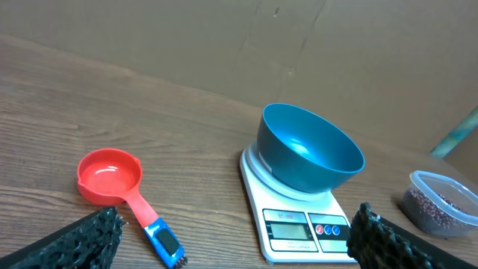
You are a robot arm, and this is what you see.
Looking through the gripper camera, what's the vertical distance between the gripper's aim line and the white scale at (302, 224)? Tell me briefly.
Answer: Should be 177 mm down.
how much do we shift the wrist sideways to center the fingers on the red scoop at (110, 172)
Tell me briefly.
Answer: About 151 mm to the left, I think.
Relative to the hand, does the white scale at (302, 224) fall on the left or right? Tell me briefly.
Answer: For the white scale at (302, 224), it's right.
Would the hand remain short of the red scoop at (110, 172) following a 400 mm forward move along its axis?
Answer: No
How far away does the white scale at (302, 224) sit from the point where this was shot? Tell me briefly.
Answer: Its depth is about 322 mm.
Is the separation between the blue bowl at (297, 164) and the tool tip below 98 mm?
Answer: No
